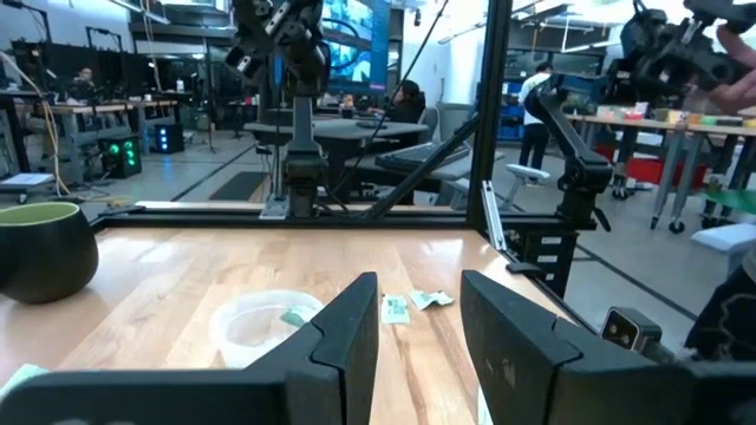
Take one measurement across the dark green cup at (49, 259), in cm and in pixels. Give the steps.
Actual size ≈ 12.5 cm
Opposite edges: (49, 202), (49, 301)
Size in the image = 301 − 202 = 99 px
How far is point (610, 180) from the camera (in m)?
0.799
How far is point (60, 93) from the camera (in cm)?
350.2
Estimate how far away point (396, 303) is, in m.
0.493
